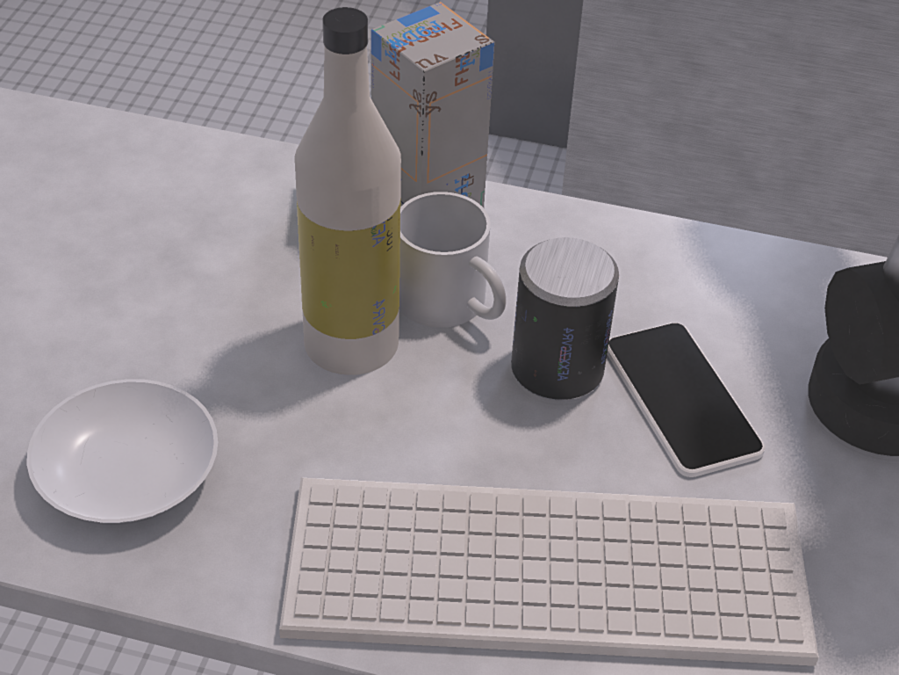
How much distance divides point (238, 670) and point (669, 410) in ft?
3.60

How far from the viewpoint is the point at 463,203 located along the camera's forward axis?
1.21 meters

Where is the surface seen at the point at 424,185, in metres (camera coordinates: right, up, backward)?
(-0.020, 0.122, -1.201)

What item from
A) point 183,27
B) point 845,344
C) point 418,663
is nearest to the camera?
point 418,663

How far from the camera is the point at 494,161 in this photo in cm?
286.6

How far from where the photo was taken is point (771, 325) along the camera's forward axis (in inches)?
48.23

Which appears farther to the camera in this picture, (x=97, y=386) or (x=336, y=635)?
(x=97, y=386)

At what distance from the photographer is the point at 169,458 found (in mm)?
1099

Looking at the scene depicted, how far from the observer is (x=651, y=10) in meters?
2.25

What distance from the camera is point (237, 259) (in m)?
1.26

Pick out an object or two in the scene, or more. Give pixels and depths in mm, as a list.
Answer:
- bowl [122, 451]: 1102 mm
- bottle [348, 212]: 1052 mm

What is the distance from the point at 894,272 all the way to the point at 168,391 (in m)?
0.54

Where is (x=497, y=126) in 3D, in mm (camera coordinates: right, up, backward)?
(93, 411, -2903)

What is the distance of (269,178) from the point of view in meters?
1.34

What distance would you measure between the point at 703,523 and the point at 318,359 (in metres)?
0.33

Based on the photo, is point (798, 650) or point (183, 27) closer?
point (798, 650)

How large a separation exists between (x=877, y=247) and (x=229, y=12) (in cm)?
149.8

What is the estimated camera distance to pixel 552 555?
1.03m
